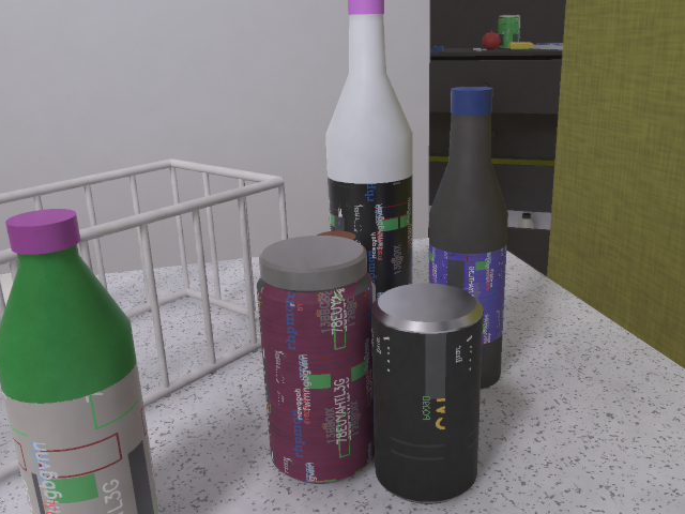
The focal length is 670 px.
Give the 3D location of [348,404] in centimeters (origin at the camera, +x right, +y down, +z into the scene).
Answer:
(0.4, 9.0, 41.2)

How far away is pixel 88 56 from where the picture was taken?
949 millimetres

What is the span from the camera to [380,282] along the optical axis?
0.59 m

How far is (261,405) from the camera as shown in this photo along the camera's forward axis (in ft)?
1.72

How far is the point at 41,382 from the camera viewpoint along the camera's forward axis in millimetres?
310

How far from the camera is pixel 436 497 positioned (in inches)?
15.87

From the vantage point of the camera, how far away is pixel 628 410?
1.626 ft

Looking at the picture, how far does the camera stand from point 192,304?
0.72 metres

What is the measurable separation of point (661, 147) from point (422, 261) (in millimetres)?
295

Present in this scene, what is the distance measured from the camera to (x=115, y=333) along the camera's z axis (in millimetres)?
326

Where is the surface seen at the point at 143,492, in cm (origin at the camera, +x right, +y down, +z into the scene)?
(-10.4, 12.3, 35.6)

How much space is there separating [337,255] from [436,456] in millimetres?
132

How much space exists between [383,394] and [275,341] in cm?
7.1

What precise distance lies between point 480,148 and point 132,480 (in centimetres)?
31.3

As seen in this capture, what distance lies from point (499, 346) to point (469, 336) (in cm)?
16.8

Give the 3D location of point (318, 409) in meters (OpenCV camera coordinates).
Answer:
(-0.014, 0.092, 0.407)

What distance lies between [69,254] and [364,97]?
308mm

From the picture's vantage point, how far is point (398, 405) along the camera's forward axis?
38.9 centimetres
